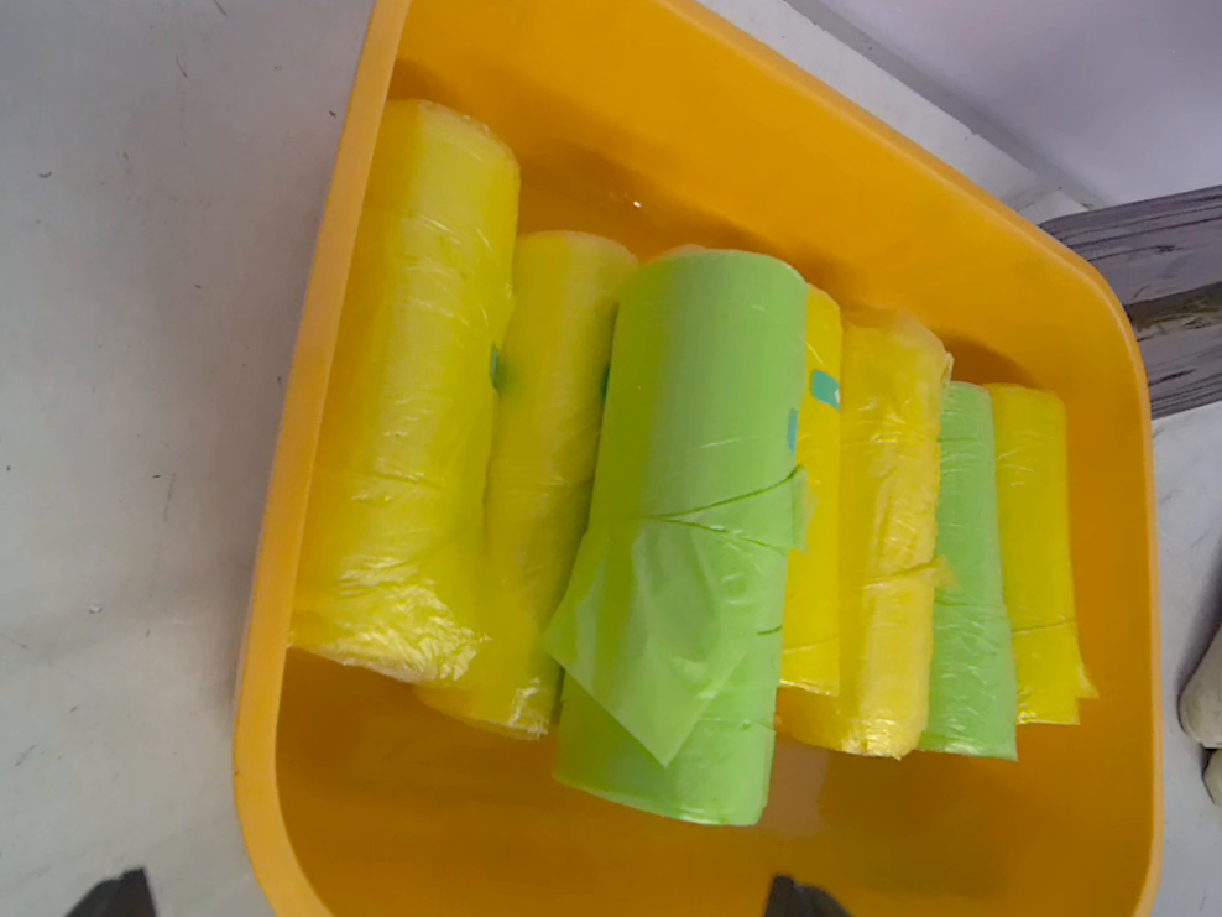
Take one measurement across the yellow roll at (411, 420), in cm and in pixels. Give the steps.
True size: about 13.2 cm
Endpoints: (381, 670), (450, 112)
Size in the image = sqrt((450 - 381)^2 + (670 - 112)^2) = 562 px
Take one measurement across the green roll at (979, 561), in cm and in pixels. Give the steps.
True size: about 12.5 cm
Endpoints: (966, 755), (990, 404)
Size in the image = sqrt((990 - 966)^2 + (755 - 404)^2) = 352 px
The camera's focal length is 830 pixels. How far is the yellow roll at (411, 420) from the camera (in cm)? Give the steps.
Depth = focal length * true size / size in the image = 830 * 13.2 / 562 = 19.5 cm
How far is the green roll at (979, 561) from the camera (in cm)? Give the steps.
Depth = focal length * true size / size in the image = 830 * 12.5 / 352 = 29.5 cm
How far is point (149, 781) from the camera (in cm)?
21.1
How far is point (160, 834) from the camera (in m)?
0.211
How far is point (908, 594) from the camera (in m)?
0.283
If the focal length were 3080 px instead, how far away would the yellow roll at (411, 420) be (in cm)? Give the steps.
Depth = focal length * true size / size in the image = 3080 * 13.2 / 562 = 72.3 cm
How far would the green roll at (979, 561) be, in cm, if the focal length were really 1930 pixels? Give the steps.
Depth = focal length * true size / size in the image = 1930 * 12.5 / 352 = 68.5 cm
